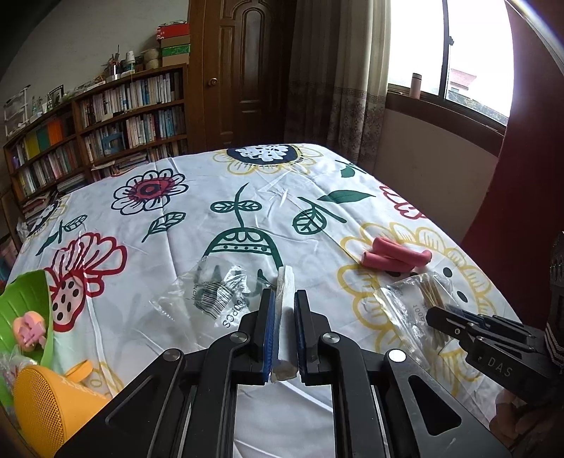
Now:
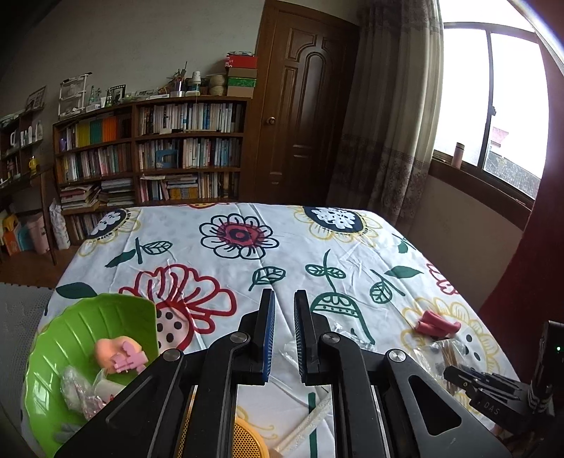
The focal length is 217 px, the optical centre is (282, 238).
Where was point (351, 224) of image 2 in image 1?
[282, 156]
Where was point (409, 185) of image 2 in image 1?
[365, 120]
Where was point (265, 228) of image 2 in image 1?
[178, 176]
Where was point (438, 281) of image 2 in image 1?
[396, 204]
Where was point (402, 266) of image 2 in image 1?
[344, 190]
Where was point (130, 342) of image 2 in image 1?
[31, 315]
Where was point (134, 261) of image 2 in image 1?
[55, 242]
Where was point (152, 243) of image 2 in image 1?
[72, 220]
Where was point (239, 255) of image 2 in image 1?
[142, 209]
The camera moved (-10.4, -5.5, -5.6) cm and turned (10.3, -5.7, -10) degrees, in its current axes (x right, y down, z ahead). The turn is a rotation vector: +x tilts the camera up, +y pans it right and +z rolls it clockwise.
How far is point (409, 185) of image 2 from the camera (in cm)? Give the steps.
Same point in image 1: (365, 120)
Lens distortion: too large to triangulate
Estimated depth ≈ 119.2 cm
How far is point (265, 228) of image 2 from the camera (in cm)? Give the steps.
Same point in image 1: (178, 176)
Lens distortion: too large to triangulate
Estimated depth ≈ 44.7 cm
